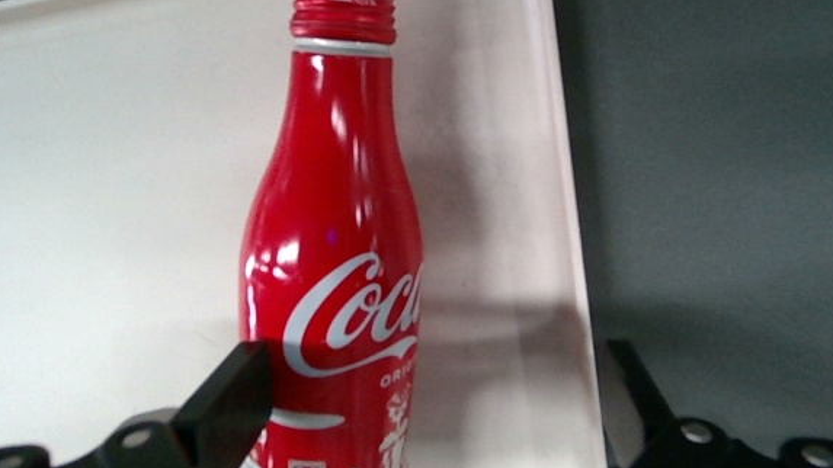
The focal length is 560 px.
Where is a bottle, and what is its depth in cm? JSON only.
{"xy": [336, 244], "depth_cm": 13.6}
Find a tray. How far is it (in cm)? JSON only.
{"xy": [125, 173], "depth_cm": 20.0}
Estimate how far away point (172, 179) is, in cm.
19.6
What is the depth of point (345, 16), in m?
0.139
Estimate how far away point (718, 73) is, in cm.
15.8
